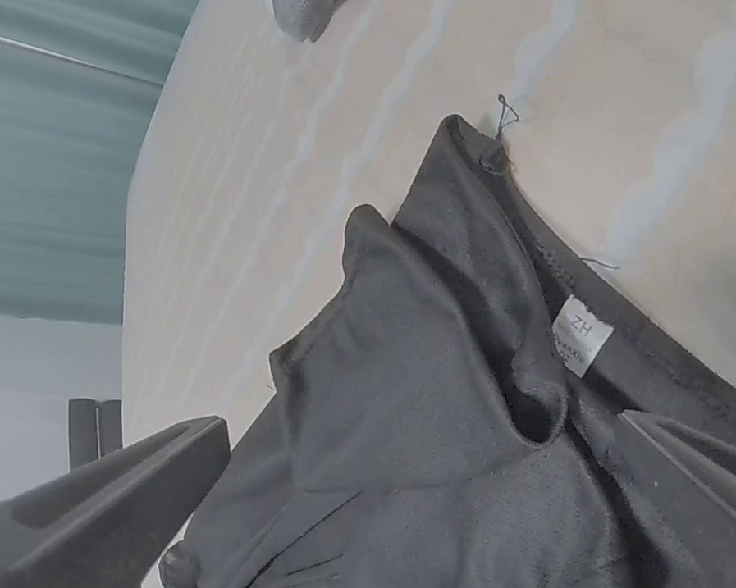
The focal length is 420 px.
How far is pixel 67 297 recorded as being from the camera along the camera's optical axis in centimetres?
216.9

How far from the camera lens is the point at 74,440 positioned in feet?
6.619

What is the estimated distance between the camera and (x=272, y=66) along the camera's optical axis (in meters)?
0.389

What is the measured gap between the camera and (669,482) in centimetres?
6.8

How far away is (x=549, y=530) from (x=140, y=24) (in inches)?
67.81

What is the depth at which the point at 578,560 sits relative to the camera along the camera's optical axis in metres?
0.116

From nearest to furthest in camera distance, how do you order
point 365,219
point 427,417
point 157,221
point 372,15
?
1. point 427,417
2. point 365,219
3. point 372,15
4. point 157,221

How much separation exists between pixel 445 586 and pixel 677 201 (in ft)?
0.554

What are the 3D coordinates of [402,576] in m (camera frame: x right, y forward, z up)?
(0.013, 0.179, -0.129)

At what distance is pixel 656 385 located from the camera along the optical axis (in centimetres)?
11.3

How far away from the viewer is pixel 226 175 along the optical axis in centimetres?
46.2

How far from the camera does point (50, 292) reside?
2.094 meters

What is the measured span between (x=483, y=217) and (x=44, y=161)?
79.30 inches

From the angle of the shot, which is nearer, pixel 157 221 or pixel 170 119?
pixel 157 221

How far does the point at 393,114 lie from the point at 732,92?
170 millimetres

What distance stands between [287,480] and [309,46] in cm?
33.5

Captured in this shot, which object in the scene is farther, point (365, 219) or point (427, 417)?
point (365, 219)

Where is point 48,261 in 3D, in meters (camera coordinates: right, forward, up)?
(-1.650, 1.924, 0.105)

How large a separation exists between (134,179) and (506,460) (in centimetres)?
152.5

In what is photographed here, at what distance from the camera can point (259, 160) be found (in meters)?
0.381

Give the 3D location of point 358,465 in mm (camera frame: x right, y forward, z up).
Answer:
(-5, 206, -84)

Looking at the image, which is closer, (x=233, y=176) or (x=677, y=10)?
(x=677, y=10)

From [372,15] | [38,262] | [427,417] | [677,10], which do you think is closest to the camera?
[677,10]
